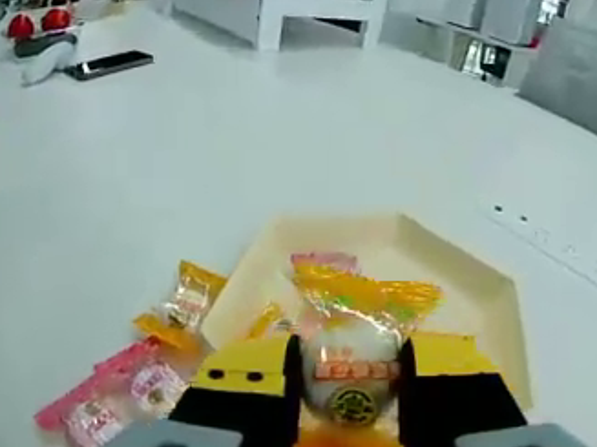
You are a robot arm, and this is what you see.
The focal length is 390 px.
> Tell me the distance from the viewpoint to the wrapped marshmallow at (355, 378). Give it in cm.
10.2 cm
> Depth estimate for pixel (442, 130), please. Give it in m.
0.572 m
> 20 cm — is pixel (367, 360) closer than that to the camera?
yes
